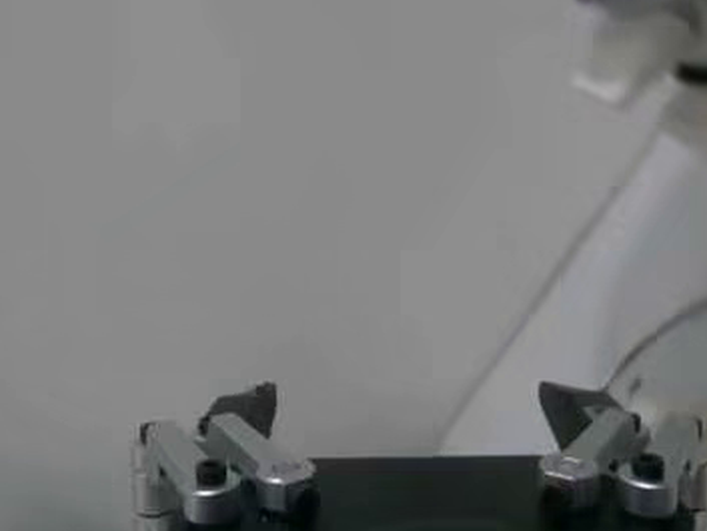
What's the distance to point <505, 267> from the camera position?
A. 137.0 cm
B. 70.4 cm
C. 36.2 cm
B.
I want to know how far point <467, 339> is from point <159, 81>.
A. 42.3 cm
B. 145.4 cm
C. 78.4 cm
A.
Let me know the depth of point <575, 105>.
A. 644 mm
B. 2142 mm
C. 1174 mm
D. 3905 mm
A.
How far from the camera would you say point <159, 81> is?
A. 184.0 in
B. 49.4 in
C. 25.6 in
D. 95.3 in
C.
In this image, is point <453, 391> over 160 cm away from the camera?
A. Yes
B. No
B.
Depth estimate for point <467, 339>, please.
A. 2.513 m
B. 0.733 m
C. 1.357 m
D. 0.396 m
B.
